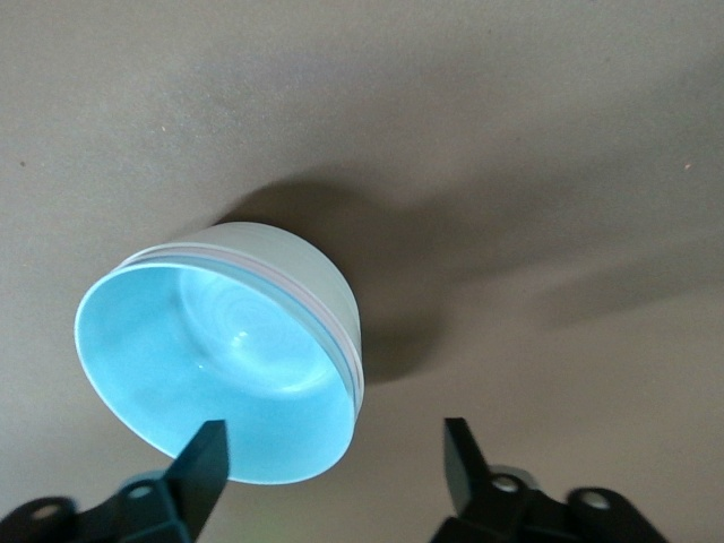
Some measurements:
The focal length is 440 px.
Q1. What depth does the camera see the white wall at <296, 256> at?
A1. roughly 18.0 cm

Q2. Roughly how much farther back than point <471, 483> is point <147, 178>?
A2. roughly 8.7 cm

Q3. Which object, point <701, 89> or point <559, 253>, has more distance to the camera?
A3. point <559, 253>

